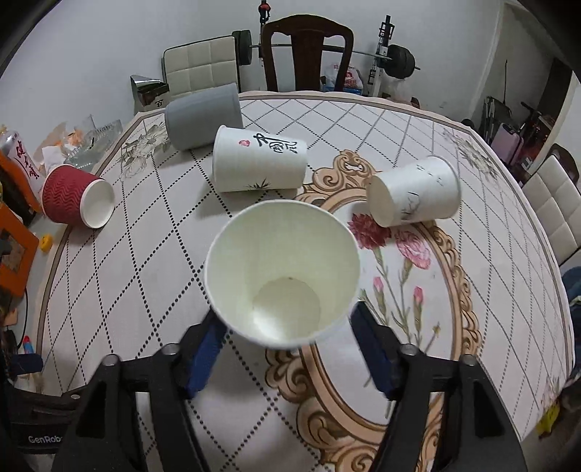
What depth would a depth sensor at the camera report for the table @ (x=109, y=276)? 18.5 centimeters
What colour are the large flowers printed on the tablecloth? Pink and dark red
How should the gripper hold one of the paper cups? Grip it gently around the sides so the thin wall doesn't get crushed.
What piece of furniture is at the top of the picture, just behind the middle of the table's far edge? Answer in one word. Chair
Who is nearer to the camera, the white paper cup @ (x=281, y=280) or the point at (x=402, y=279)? the white paper cup @ (x=281, y=280)
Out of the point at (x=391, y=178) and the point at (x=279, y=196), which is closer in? the point at (x=391, y=178)
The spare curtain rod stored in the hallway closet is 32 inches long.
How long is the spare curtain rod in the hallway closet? 32 inches
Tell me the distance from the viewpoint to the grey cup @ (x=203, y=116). 24.0 centimeters
